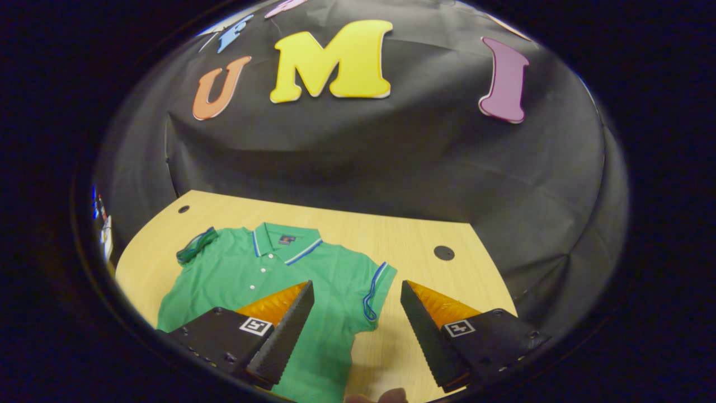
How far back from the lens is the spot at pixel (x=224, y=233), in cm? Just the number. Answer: 35.5
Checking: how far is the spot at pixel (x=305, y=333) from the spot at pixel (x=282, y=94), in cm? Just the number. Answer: 60.6
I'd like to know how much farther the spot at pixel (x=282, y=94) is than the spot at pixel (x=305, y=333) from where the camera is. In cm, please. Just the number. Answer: 17.6
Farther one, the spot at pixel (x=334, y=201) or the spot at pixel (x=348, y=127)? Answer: spot at pixel (x=334, y=201)
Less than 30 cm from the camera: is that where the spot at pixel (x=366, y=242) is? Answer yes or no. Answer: no
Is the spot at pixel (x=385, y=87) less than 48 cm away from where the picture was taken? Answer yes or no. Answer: yes
